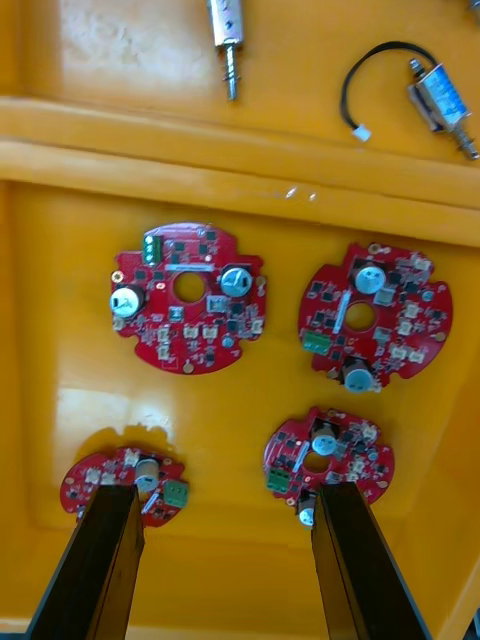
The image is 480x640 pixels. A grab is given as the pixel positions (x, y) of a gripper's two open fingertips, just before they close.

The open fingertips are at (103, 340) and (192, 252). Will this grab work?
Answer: Yes

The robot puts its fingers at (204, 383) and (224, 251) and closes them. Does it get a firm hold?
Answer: No

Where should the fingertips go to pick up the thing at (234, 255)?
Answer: [[137, 363], [149, 222]]

